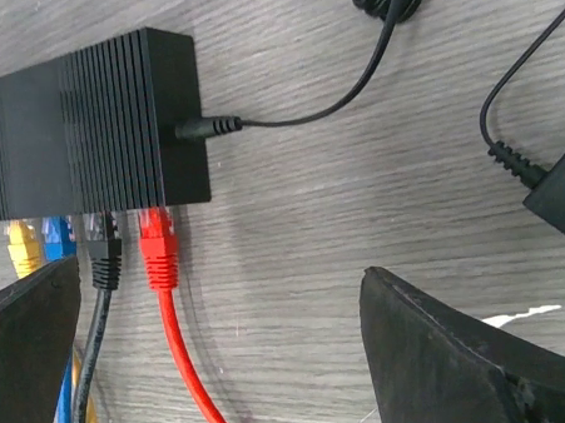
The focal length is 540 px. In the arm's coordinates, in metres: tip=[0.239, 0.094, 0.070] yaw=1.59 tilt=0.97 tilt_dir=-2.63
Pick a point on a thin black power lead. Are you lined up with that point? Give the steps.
Thin black power lead: at (515, 162)
Going straight down, the gripper lands at: (307, 250)
Error right in the picture ≈ 0.069 m
Error up in the picture ≈ 0.031 m
Picture right, in the arm's axes = (cos(yaw), sin(yaw)) = (cos(1.59), sin(1.59)) = (-0.019, 1.000)
Picture up, in the arm's axes = (-sin(yaw), cos(yaw)) = (-1.000, -0.019)
Move = error right · picture right + error up · picture up = 0.069 · (-0.019, 1.000) + 0.031 · (-1.000, -0.019) = (-0.032, 0.068) m
New position = tip + move = (0.239, 0.094) + (-0.032, 0.068) = (0.207, 0.162) m
Length of the move = √((-0.032)² + 0.068²) = 0.075 m
Lined up (within 0.02 m)? 0.075 ≥ 0.02, so no
